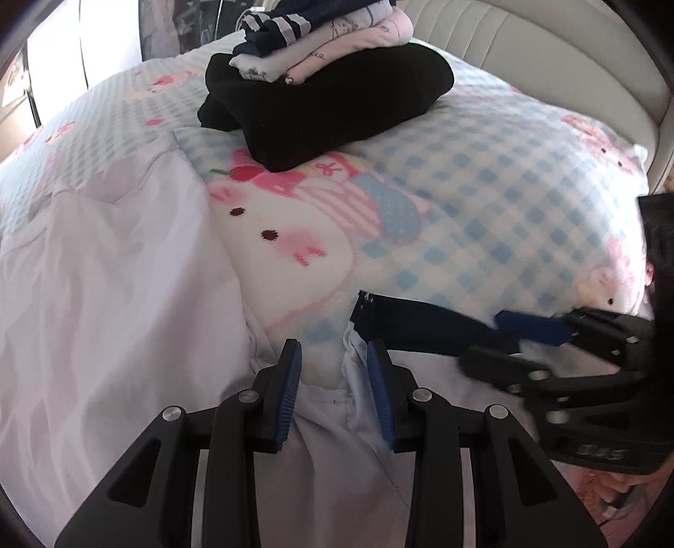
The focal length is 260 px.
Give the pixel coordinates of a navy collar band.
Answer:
(426, 326)

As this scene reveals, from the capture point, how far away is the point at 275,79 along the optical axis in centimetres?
18.9

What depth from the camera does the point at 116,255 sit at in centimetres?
13.1

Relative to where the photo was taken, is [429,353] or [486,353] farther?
[429,353]

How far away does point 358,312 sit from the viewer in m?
0.137

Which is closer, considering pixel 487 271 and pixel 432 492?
pixel 432 492

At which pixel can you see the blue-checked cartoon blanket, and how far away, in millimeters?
(485, 202), 185 millimeters

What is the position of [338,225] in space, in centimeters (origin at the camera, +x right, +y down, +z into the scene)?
(0.6, -3.8, 17.8)

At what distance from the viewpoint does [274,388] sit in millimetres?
82

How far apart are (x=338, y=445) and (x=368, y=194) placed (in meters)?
0.178

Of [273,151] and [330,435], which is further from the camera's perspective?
[273,151]

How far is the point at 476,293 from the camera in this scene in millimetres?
149

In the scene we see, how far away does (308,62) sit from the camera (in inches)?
7.25

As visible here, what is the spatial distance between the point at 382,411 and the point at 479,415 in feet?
0.111

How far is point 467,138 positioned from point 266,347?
266 mm

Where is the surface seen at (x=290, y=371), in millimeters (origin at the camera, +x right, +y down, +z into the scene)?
(-15, 34, 92)

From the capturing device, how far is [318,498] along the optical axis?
0.082 meters

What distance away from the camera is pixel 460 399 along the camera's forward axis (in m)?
0.113

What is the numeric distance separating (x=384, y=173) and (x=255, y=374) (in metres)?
0.205
